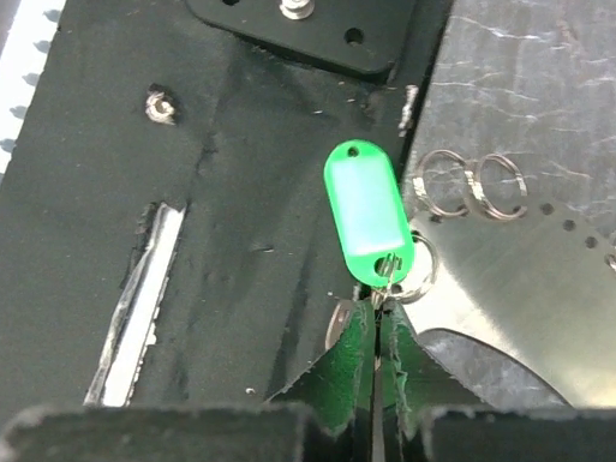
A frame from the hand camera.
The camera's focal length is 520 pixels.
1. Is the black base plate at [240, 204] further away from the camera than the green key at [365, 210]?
Yes
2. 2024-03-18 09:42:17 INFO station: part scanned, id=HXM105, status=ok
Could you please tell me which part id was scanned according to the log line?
The scanned part id was HXM105.
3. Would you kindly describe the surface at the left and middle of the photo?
It is a dark, scuffed surface with a few worn marks on it.
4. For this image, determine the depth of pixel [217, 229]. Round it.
Approximately 7 in
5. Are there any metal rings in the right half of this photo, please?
Yes, there are metal rings in the right half of the photo.
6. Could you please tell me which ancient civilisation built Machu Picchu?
The Inca
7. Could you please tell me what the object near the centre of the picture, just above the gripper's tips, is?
A green key tag
